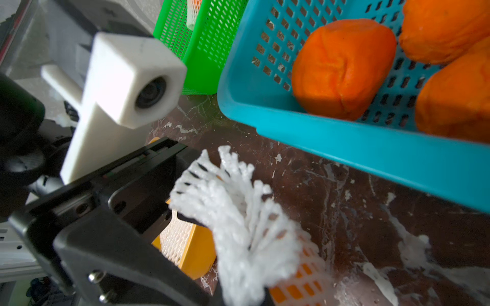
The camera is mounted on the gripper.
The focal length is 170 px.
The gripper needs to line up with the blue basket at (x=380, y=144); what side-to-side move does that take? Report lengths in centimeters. 5.1 centimeters right
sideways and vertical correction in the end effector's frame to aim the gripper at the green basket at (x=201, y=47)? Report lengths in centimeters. 6.0 centimeters left, 10.6 centimeters up
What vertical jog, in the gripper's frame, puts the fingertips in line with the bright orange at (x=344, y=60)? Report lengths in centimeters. 8.9 centimeters up
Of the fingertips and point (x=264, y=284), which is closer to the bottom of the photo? Point (x=264, y=284)
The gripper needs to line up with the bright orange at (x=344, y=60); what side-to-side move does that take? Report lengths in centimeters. 7.0 centimeters right
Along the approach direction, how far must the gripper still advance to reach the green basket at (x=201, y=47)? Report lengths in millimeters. Approx. 241 millimeters
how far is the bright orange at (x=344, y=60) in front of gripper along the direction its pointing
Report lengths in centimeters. Approx. 6.9 centimeters
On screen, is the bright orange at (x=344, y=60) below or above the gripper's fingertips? Above
